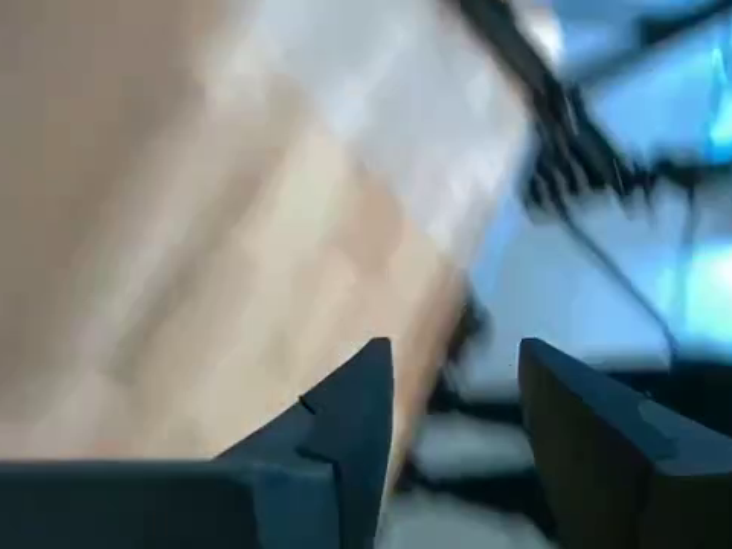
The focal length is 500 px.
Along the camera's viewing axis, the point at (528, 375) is 95 millimetres out.
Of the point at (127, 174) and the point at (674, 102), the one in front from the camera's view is the point at (127, 174).
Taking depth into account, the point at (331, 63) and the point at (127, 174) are 261 millimetres apart.
